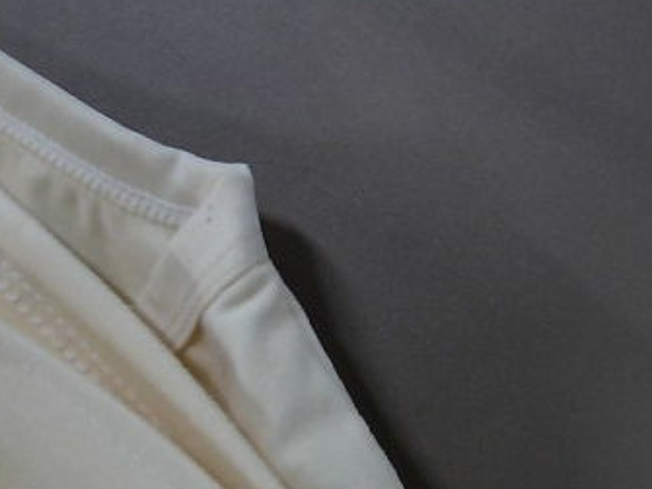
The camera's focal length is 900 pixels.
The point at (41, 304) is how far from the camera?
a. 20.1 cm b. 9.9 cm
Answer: a
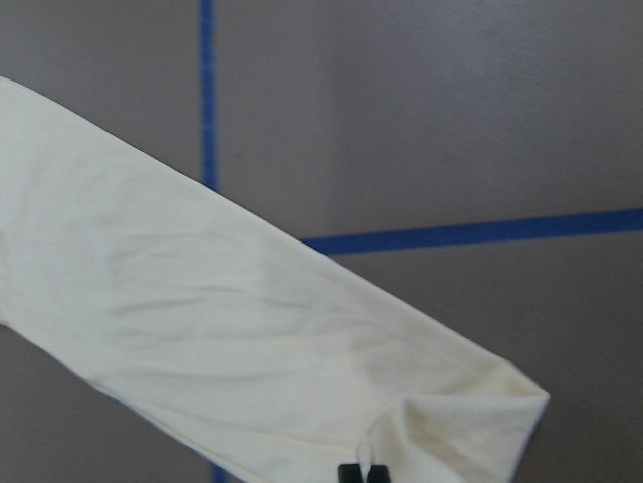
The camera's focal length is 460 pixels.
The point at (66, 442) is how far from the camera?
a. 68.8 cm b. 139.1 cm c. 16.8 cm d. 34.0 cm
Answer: d
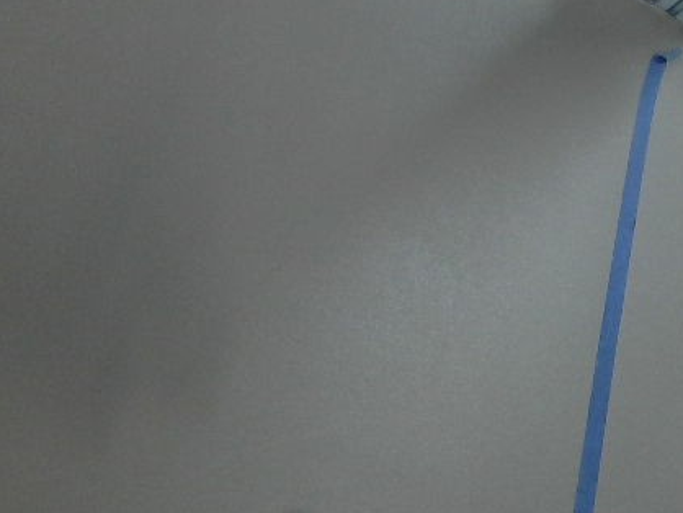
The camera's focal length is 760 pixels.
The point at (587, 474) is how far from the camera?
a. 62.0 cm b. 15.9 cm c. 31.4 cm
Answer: c
